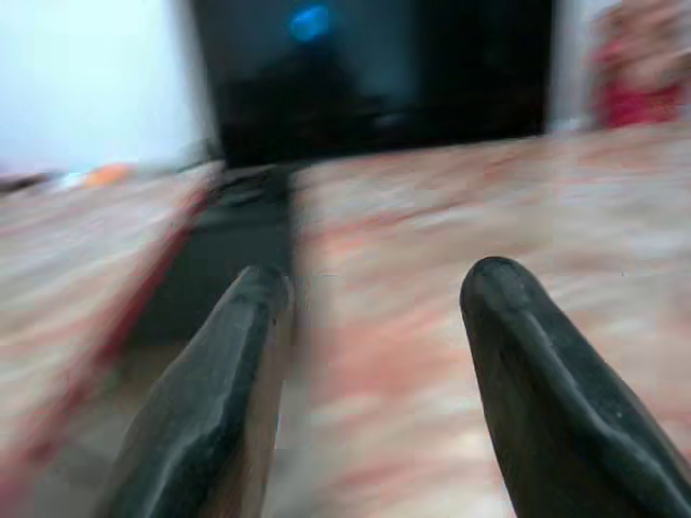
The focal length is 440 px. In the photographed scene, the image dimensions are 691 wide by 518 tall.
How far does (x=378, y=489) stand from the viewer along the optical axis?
8.77 inches

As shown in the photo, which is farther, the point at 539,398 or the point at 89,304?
the point at 89,304

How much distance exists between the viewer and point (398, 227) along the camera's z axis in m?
0.576

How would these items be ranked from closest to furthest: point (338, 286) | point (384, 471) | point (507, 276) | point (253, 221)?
point (507, 276), point (384, 471), point (338, 286), point (253, 221)

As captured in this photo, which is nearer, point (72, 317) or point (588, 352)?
point (588, 352)

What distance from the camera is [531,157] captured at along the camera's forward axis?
87.7 centimetres

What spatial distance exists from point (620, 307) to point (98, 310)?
47.9cm

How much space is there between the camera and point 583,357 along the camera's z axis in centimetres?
6.5

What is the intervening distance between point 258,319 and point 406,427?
0.695 ft

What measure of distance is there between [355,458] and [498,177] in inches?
26.74

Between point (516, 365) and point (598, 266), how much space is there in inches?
15.54

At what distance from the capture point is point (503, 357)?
0.076m

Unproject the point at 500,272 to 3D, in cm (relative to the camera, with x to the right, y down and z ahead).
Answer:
(3.0, 0.2, 8.8)

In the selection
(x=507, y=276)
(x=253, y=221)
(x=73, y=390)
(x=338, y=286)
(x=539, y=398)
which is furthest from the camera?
(x=253, y=221)

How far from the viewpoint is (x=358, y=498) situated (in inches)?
8.66

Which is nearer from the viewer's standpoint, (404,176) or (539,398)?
(539,398)

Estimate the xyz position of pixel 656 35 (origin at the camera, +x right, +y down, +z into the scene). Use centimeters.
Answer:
(61.5, -45.7, 87.6)

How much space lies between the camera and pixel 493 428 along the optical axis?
0.083 meters

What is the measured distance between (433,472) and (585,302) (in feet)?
0.686

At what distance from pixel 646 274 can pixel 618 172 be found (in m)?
0.499

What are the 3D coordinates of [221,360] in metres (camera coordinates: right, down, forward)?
(-0.019, 0.014, 0.063)

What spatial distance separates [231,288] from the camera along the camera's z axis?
0.085 metres

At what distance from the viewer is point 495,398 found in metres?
0.080
